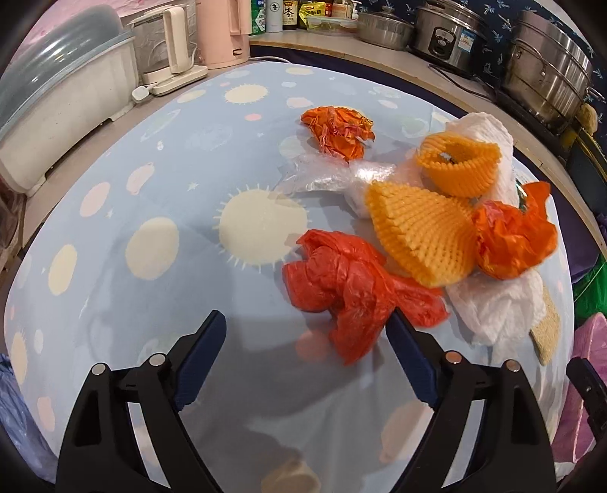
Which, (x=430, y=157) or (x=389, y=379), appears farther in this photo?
(x=430, y=157)

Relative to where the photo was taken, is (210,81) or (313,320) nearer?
(313,320)

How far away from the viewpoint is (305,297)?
124mm

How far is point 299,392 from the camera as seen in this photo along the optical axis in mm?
110

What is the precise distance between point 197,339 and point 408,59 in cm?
72.3

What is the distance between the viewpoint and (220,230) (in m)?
0.157

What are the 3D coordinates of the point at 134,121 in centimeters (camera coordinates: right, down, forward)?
(-31.8, -23.4, 30.4)

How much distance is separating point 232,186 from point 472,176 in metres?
0.186

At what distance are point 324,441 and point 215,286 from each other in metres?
0.115

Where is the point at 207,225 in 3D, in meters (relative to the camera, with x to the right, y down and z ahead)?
(-0.070, -0.015, 0.159)

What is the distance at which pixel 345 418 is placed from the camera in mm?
103

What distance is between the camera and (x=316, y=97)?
274mm

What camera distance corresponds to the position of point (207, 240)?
15.3cm

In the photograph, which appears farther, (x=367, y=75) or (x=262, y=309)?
(x=367, y=75)

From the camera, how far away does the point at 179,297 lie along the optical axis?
0.431ft

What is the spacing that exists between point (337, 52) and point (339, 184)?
0.457m

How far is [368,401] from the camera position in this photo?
109mm

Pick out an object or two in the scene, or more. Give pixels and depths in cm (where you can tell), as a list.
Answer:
- blue patterned tablecloth (152, 190): 17.4 cm
- white lidded container (64, 102)
- kettle (167, 46)
- crumpled red plastic bag (341, 289): 11.1 cm
